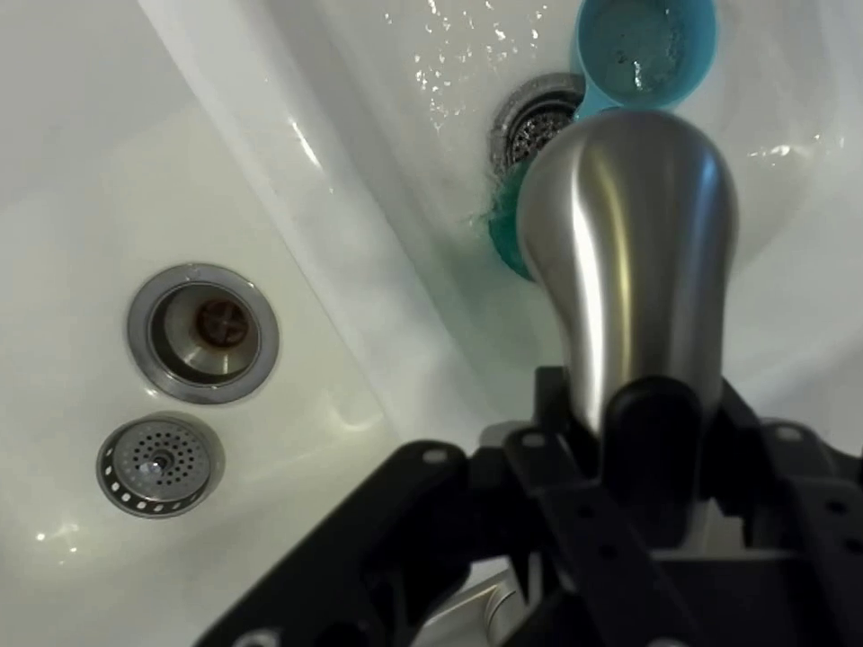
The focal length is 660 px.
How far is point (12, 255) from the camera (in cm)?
48.4
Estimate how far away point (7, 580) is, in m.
0.499
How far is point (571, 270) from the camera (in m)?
0.149
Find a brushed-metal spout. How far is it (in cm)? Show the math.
Pixel: (632, 234)
Edge pixels: (599, 115), (669, 376)
Apparent size = sqrt((669 - 599)**2 + (376 - 115)**2) = 270 px
Real size ~ 6.2 cm
Depth = focal length * real size / apparent size = 660 * 6.2 / 270 = 15.2 cm
